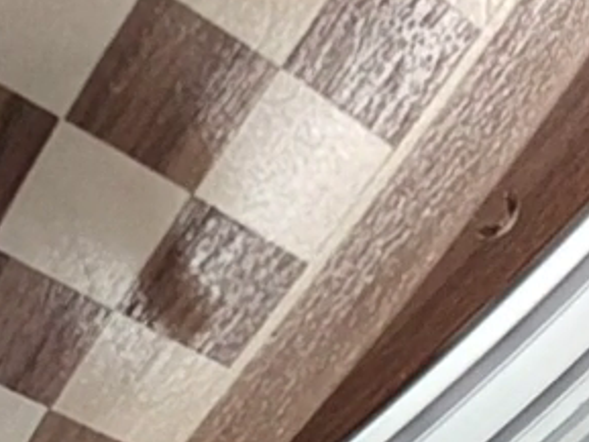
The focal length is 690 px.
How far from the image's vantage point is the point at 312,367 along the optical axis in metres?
0.156

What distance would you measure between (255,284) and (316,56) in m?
0.049

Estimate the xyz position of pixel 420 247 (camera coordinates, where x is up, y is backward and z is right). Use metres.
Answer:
(-0.006, -0.150, 0.028)

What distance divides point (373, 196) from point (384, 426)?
87mm

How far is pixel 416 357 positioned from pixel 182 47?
113 millimetres

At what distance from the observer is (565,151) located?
0.177 meters

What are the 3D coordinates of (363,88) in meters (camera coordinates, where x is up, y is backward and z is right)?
(0.026, -0.135, 0.014)

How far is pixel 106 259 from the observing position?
0.447ft

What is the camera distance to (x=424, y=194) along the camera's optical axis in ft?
0.479

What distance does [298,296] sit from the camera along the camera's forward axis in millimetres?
149

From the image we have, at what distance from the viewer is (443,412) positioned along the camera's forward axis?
20.1cm

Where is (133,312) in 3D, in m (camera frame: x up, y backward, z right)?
(-0.019, -0.142, -0.034)

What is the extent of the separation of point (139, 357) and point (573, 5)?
0.403ft

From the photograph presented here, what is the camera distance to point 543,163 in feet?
0.582

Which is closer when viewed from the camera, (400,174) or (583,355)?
(400,174)

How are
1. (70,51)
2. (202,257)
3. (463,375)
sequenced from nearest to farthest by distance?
(70,51), (202,257), (463,375)

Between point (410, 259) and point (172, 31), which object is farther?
point (410, 259)

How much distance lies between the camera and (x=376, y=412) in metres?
0.196

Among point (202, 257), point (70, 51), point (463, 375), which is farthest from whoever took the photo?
point (463, 375)

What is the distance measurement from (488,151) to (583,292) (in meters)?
0.076

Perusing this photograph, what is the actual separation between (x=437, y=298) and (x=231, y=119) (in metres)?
0.085

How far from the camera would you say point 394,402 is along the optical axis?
7.72 inches

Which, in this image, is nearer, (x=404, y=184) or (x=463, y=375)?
(x=404, y=184)
